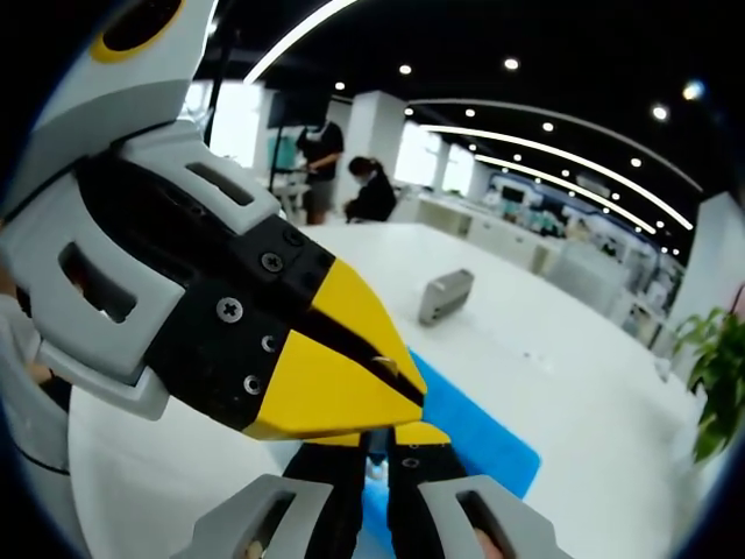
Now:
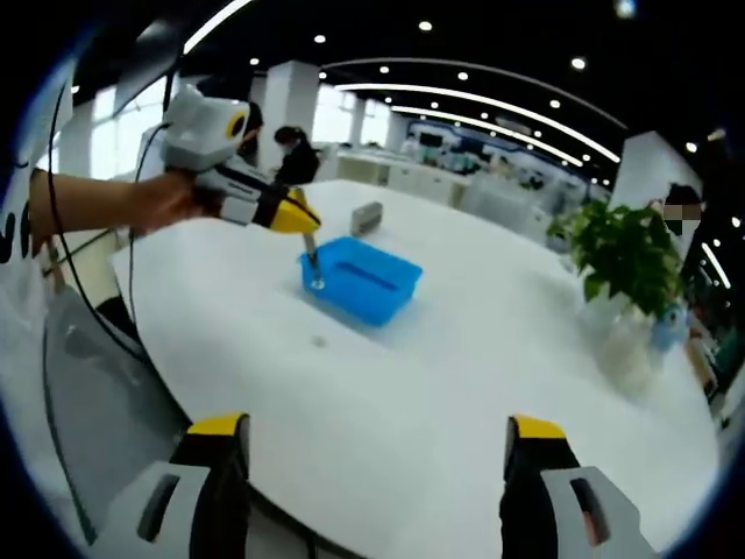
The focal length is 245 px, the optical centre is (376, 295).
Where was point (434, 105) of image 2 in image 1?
[517, 157]
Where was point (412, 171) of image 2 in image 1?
[493, 226]
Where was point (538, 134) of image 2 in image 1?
[616, 197]
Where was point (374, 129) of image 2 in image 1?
[456, 177]
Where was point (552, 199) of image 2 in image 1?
[632, 274]
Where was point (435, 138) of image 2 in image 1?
[517, 193]
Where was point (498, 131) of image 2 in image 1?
[578, 191]
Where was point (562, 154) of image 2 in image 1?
[637, 220]
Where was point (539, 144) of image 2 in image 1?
[616, 208]
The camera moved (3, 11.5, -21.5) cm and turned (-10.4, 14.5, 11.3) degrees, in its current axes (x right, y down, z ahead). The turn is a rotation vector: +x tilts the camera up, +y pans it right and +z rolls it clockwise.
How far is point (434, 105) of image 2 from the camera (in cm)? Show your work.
In image 1: (517, 157)
Lens distortion: too large to triangulate
Estimated depth ≈ 443.2 cm
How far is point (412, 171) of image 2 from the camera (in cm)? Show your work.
In image 1: (493, 226)
Lens distortion: too large to triangulate
Estimated depth ≈ 264.4 cm
